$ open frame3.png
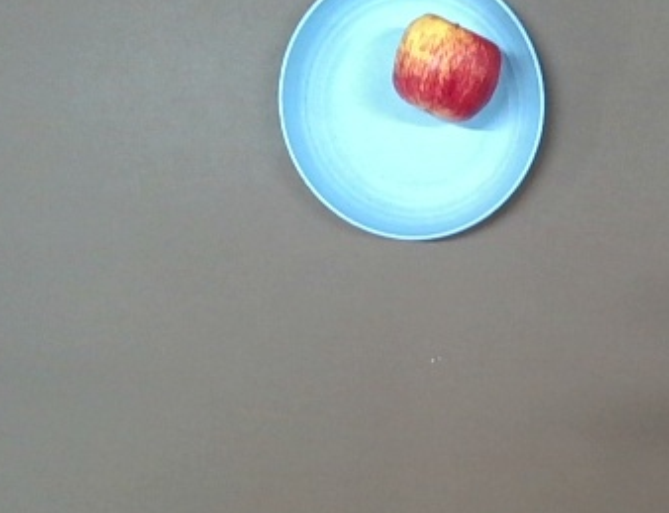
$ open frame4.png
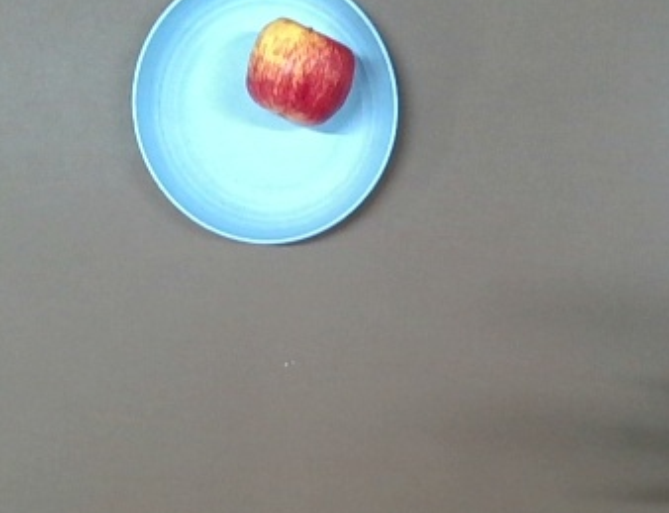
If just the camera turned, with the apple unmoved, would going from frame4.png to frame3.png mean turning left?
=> Yes
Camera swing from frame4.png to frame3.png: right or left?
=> Left
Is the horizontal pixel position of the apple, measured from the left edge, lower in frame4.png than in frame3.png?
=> Yes
